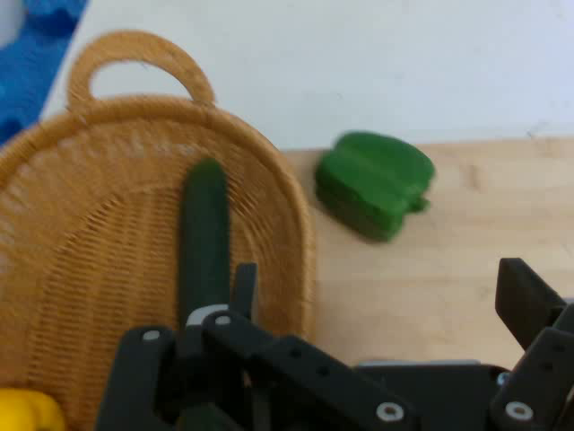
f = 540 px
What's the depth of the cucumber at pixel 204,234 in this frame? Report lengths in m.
Around 0.395m.
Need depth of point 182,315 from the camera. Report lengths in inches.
Around 14.5in.
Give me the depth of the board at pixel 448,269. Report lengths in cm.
Around 42.3cm.
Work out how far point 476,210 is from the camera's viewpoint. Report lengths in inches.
Around 17.3in.
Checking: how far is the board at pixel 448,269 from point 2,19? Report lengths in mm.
Around 600mm.
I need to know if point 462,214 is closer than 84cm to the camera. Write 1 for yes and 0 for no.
1
